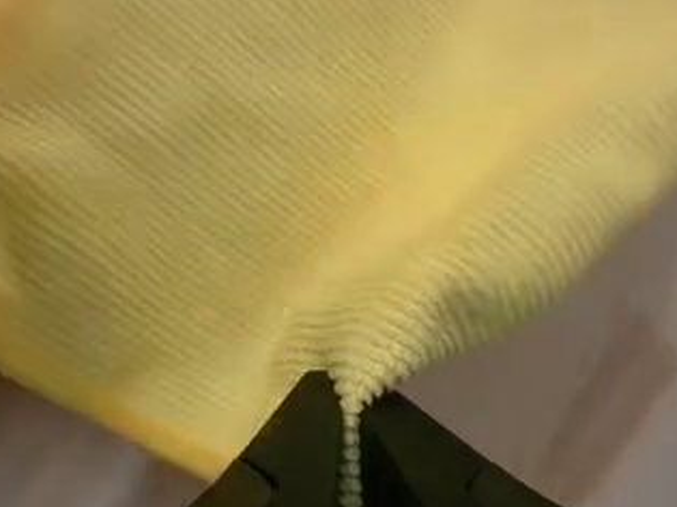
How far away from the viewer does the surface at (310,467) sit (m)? Maybe 0.071 metres.
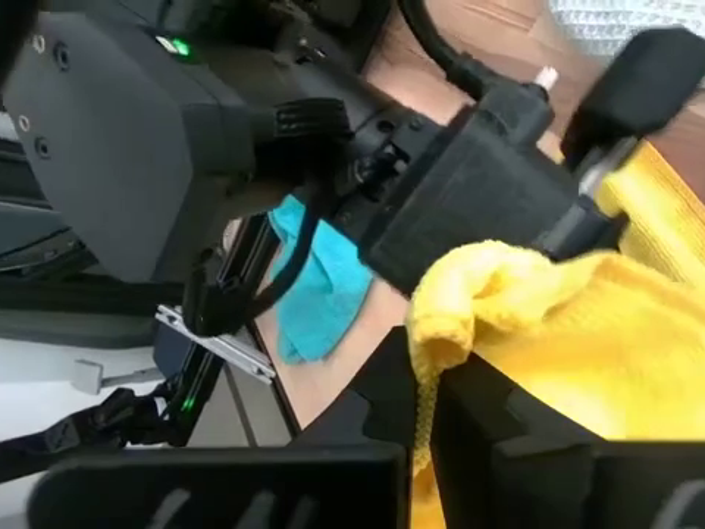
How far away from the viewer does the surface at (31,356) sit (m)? Maybe 2.559 metres.
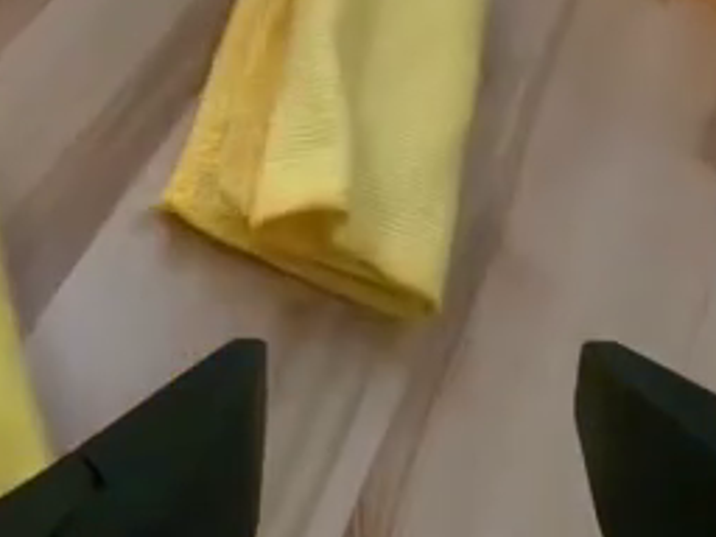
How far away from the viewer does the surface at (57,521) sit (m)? Maybe 0.062 metres.
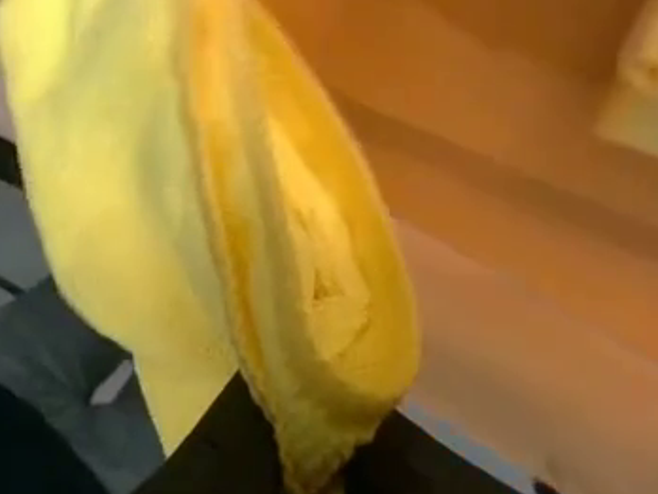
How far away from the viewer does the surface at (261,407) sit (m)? Maybe 0.080 metres.
